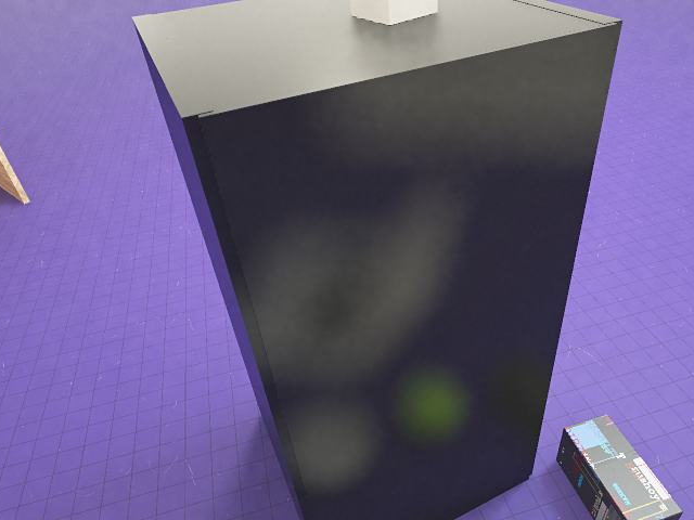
<question>How far away from the viewer does the surface at <492, 493> sit (millimetres)? Tell me briefly.</question>
<answer>Depth: 652mm.</answer>
<question>How far away from the viewer does the surface at <637, 492> sit (millimetres)? Tell me briefly.</question>
<answer>Depth: 572mm.</answer>
<question>How far away from the viewer does the surface at <480, 499> sit (millimetres)? Tell me briefly.</question>
<answer>Depth: 648mm.</answer>
<question>How far away from the viewer does the surface at <598, 517> sit (millimetres)? Tell me briefly.</question>
<answer>Depth: 611mm.</answer>
<question>How far away from the viewer does the surface at <368, 98> sit (millimetres)? Tell me briefly.</question>
<answer>Depth: 300mm.</answer>
